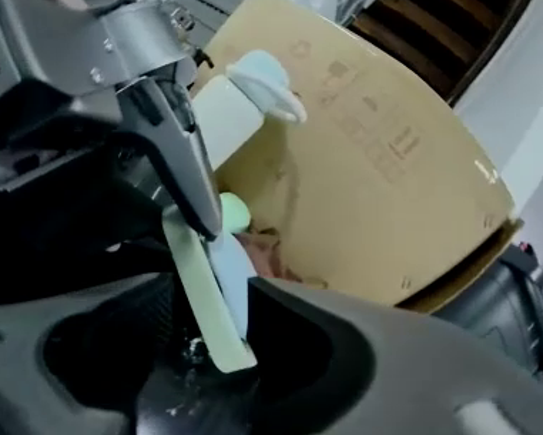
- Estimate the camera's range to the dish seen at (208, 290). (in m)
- 0.136m
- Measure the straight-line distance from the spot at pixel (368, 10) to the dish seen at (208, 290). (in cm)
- 233.3cm
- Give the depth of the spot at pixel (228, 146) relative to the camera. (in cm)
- 24.8cm
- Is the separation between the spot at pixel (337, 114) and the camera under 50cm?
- yep
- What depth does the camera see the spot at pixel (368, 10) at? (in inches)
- 53.3in
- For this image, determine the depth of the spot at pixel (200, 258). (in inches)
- 5.6in
